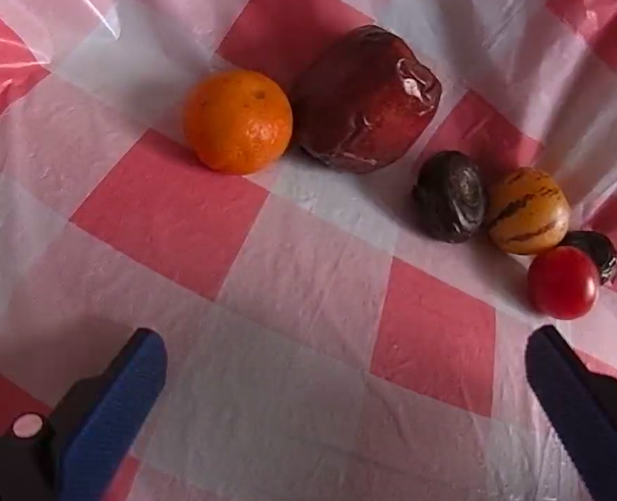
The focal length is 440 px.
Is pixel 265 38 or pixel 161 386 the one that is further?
pixel 265 38

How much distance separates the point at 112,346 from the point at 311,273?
0.07 metres

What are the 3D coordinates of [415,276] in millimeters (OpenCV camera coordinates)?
(44, 11, 179)

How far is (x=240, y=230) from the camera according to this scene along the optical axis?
0.16 meters

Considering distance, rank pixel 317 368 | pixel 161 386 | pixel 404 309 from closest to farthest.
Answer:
pixel 161 386 → pixel 317 368 → pixel 404 309

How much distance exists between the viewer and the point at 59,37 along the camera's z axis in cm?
15.8

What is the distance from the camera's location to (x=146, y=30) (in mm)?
177

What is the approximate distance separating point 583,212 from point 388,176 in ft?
0.39

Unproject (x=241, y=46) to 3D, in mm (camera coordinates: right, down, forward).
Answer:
(-33, -95, 189)

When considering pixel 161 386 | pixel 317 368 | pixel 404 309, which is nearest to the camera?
pixel 161 386

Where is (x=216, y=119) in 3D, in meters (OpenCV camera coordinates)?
(-0.033, -0.045, 0.147)

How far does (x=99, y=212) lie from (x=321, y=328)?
0.281ft

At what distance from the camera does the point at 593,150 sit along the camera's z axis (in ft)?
0.61

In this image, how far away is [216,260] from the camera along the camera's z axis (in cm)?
14.7

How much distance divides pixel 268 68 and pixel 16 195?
0.13 metres

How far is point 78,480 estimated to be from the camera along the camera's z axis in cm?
6.6

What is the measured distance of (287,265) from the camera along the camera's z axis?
0.16 metres

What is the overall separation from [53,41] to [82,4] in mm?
22

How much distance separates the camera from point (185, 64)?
18.6cm

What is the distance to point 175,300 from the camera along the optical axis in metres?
0.13

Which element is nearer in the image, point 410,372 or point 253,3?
point 410,372

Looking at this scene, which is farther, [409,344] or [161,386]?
[409,344]

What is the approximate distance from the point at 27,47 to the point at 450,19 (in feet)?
0.63
